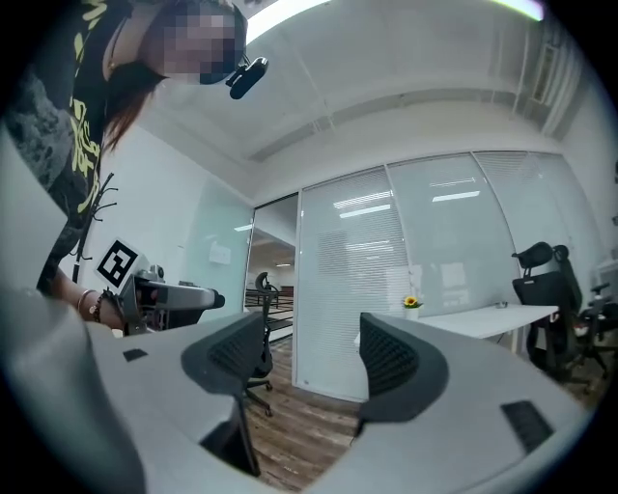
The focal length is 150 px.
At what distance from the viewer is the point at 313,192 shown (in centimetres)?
181.1

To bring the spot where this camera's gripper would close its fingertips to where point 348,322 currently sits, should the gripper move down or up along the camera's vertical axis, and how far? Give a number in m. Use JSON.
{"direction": "down", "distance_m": 0.648}

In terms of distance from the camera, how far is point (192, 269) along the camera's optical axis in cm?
130.6

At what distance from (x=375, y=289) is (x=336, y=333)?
52.3 centimetres

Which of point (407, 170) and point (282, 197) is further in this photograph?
point (282, 197)

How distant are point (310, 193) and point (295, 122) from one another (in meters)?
1.24

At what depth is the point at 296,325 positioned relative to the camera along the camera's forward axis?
4.497 ft

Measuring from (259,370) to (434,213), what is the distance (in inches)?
76.19

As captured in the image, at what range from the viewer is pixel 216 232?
1.64 meters

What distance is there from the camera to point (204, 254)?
145.7cm

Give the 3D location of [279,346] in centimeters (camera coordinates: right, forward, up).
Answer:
(-52.4, 215.0, -176.9)

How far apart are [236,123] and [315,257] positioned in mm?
2499

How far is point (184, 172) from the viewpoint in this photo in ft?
4.31

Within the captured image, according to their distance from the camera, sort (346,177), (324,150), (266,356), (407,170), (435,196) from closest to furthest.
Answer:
(266,356) → (435,196) → (407,170) → (346,177) → (324,150)

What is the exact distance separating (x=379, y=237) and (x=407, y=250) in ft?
0.91

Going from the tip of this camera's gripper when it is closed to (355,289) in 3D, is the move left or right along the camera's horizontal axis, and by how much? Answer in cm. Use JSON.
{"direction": "right", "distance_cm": 41.5}

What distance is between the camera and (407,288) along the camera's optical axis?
1041 millimetres

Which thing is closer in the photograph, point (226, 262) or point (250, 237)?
point (226, 262)

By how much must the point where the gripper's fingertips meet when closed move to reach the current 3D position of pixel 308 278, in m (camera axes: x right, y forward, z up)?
(-0.011, 1.366, -0.307)

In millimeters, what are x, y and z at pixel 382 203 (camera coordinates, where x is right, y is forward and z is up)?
(736, 1356, 411)

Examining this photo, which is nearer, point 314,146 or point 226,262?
point 226,262

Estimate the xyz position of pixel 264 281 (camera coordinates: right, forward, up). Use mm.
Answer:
(-434, 1309, -355)

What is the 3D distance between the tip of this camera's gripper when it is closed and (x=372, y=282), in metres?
1.25

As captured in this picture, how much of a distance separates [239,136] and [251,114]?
18.94 inches

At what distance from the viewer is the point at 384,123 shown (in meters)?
1.61

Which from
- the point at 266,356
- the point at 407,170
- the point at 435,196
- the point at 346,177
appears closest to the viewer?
the point at 266,356

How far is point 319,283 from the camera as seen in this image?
140.9cm
